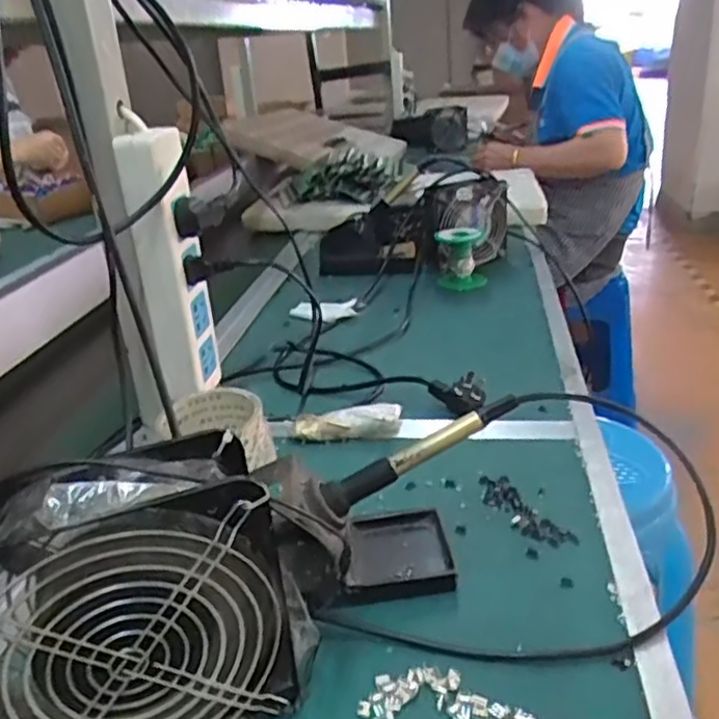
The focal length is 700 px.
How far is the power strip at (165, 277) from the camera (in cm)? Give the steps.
Edges: (141, 122), (192, 393)
True size ≈ 22.5 cm
Size in pixels = √((192 - 141)² + (393 - 122)²) = 276 px
Depth = focal length · true size / size in pixels = 700 · 22.5 / 276 = 57.1 cm
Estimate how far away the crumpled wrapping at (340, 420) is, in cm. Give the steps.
Edges: (293, 425), (401, 420)
True size ≈ 9.4 cm
Size in pixels = √((401 - 293)² + (425 - 420)²) = 108 px
Depth = focal length · true size / size in pixels = 700 · 9.4 / 108 = 60.9 cm
